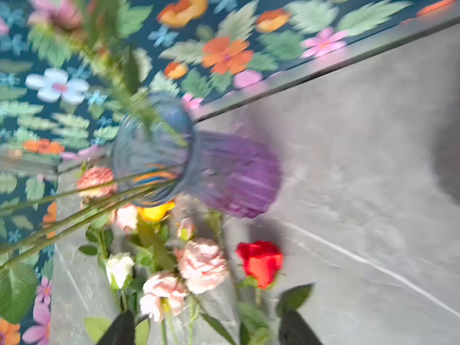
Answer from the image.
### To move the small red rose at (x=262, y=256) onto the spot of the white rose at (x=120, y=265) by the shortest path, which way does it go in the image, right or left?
left

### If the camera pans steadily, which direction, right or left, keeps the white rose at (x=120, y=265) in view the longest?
left

